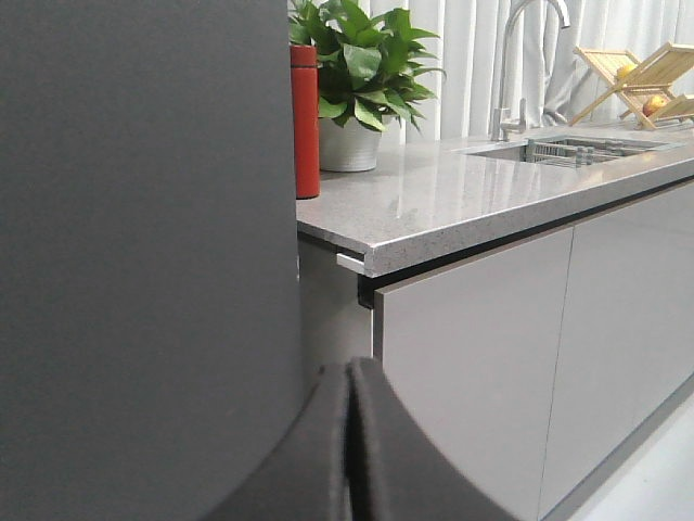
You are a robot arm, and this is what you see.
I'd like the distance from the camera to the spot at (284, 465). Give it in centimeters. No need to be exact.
7 cm
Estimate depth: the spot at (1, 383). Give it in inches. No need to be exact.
15 in
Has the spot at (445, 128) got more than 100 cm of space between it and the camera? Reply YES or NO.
YES
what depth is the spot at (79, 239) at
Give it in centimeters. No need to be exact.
39 cm
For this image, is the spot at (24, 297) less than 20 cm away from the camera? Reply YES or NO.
NO
